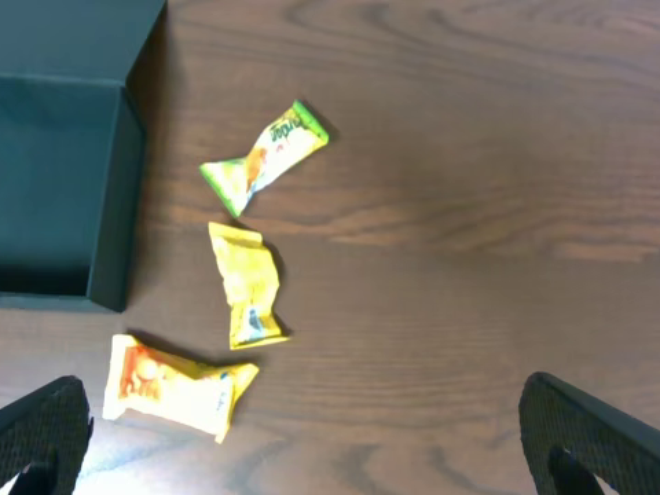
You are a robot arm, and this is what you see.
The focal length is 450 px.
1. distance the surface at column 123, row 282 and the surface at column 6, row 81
roughly 19 centimetres
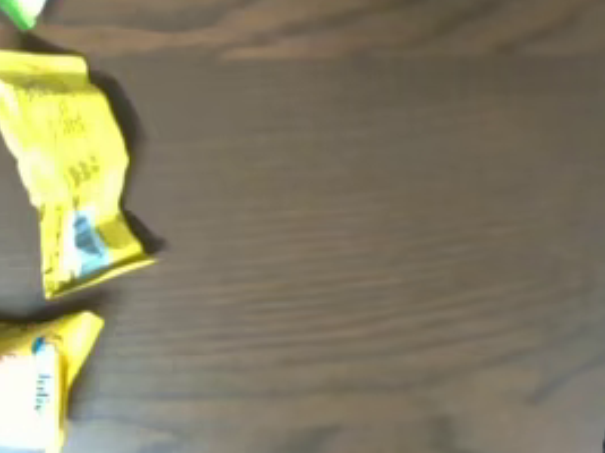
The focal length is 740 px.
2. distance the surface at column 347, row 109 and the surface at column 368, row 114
roughly 1 centimetre
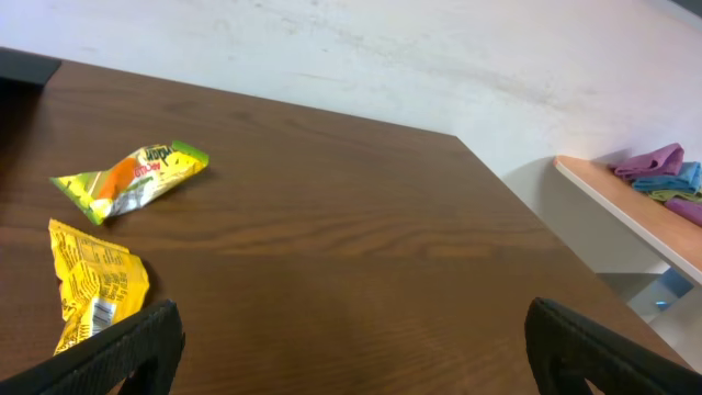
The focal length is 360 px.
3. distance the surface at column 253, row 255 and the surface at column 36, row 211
roughly 17 centimetres
